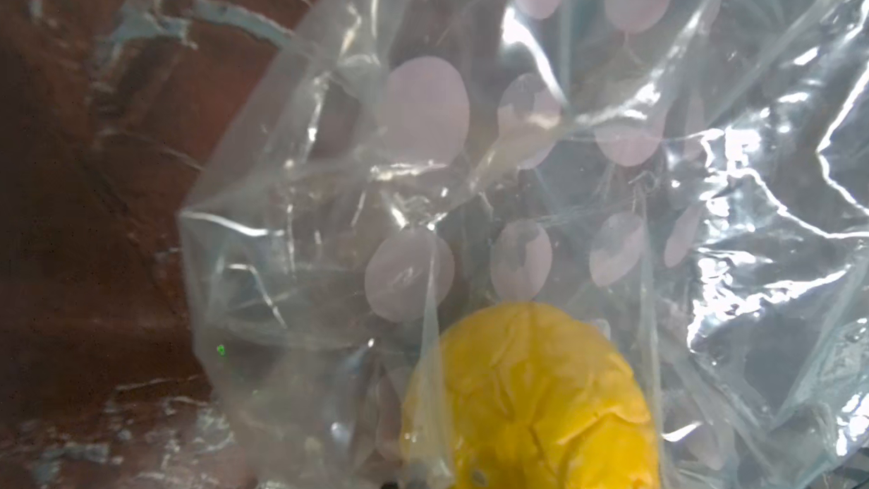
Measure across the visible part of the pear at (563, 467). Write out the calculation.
Real span: about 4.9 cm
Endpoints: (453, 465), (658, 469)
Span in the image = sqrt((658 - 453)^2 + (469 - 465)^2) = 205 px
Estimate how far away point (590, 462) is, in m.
0.101
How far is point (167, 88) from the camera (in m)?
0.094
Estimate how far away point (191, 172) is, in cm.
9.9
